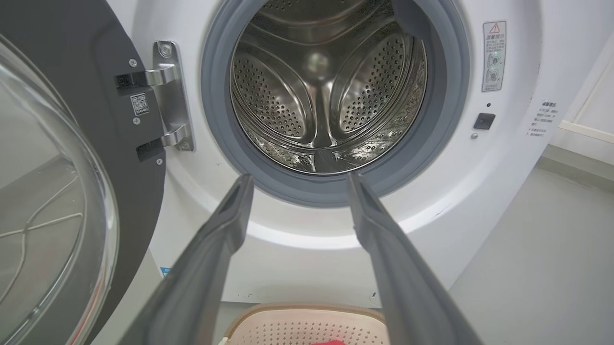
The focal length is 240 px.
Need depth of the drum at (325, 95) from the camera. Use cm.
That's 67.8 centimetres.

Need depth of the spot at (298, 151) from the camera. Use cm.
That's 74.6 centimetres.

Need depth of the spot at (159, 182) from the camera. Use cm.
That's 29.1 centimetres.

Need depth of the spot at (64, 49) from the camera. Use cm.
That's 17.3 centimetres.

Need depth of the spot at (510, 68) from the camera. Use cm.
That's 28.0 centimetres.

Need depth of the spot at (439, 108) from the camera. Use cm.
That's 32.0 centimetres.

